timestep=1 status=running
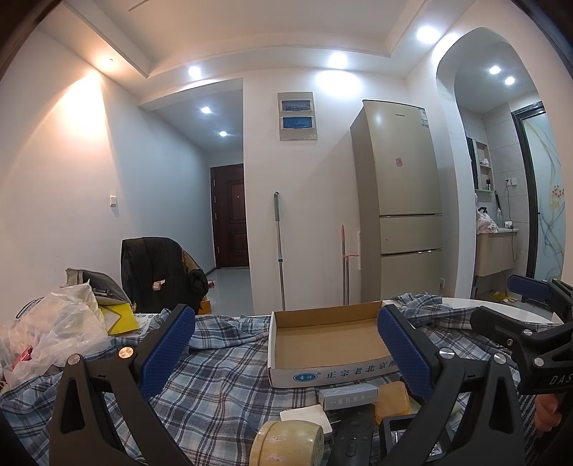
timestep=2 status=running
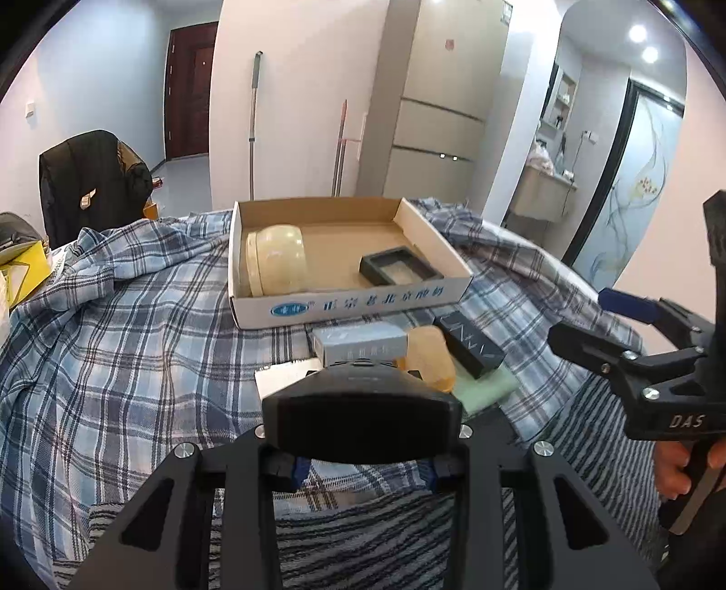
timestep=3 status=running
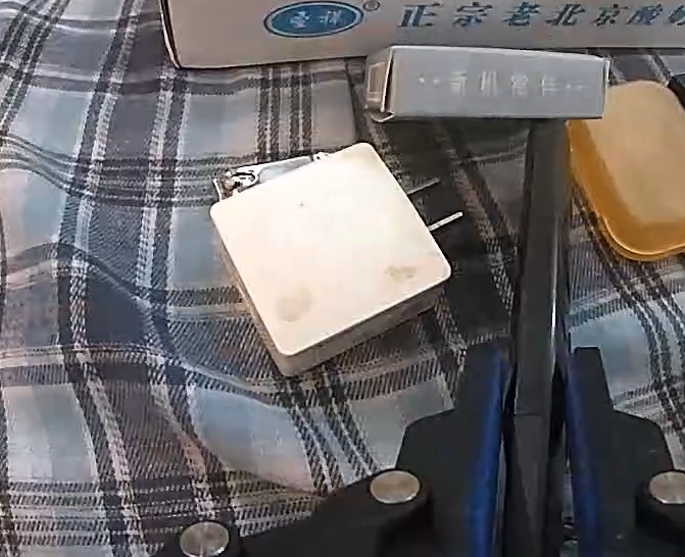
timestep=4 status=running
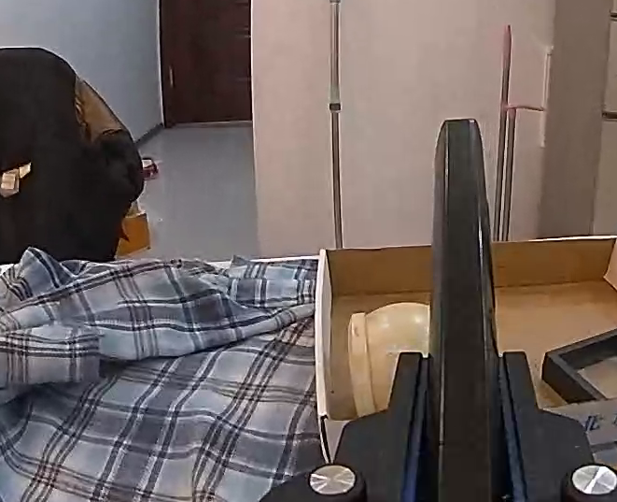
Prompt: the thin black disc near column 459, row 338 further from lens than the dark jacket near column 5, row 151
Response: no

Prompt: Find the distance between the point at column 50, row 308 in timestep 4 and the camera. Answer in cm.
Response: 41 cm

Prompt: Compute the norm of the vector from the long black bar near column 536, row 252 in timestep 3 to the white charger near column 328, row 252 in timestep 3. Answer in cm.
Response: 5 cm

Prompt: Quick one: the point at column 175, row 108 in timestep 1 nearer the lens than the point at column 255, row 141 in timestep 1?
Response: no

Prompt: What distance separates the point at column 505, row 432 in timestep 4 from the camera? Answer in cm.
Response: 9 cm

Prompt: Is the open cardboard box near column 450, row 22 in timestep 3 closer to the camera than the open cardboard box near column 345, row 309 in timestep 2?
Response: yes

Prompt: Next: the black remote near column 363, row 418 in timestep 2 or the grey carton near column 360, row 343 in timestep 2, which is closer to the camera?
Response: the black remote

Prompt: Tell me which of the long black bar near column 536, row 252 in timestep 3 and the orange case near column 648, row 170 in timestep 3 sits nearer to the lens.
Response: the long black bar

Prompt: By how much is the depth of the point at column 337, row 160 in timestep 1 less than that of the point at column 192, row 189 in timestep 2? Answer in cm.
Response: 46 cm

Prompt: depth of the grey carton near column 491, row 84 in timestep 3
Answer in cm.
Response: 16 cm

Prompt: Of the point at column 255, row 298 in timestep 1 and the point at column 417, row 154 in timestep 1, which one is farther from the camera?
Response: the point at column 255, row 298 in timestep 1

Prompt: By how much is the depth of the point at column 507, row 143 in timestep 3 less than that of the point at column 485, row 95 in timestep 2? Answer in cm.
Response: 83 cm

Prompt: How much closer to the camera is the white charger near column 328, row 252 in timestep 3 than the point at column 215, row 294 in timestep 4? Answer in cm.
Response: 28 cm

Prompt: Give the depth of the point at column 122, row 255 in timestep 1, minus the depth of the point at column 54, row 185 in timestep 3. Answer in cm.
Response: 108 cm

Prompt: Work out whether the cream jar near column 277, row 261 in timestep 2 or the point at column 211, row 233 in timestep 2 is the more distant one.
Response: the point at column 211, row 233 in timestep 2

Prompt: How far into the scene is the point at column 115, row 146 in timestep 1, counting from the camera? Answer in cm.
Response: 149 cm

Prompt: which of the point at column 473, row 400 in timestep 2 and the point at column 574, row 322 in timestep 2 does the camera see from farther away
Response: the point at column 574, row 322 in timestep 2

